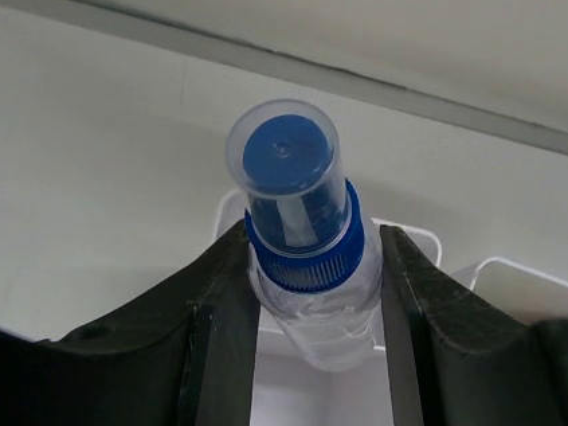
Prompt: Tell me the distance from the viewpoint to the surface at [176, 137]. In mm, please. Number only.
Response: 352

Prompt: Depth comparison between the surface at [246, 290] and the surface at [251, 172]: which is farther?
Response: surface at [246, 290]

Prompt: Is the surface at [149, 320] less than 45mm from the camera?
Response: No

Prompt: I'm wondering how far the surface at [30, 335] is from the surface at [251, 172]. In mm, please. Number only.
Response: 258

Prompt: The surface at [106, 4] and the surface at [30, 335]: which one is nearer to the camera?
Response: surface at [30, 335]

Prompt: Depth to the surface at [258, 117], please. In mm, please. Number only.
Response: 95

